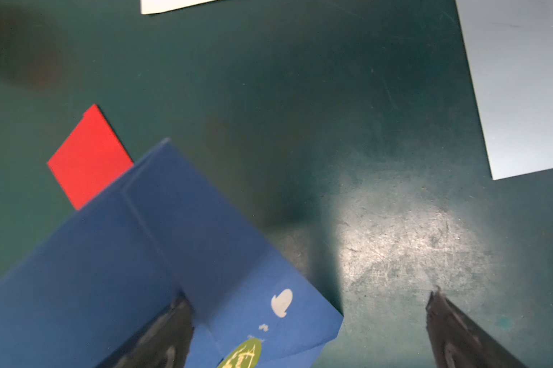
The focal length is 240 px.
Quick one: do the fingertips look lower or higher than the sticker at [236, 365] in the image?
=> The fingertips are higher in the image.
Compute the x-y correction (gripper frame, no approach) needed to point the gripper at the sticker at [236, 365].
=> Move 1.4 inches to the left and 2.2 inches down.
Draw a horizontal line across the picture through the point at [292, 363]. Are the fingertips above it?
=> Yes.
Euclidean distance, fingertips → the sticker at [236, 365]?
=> Close to 2.6 inches.
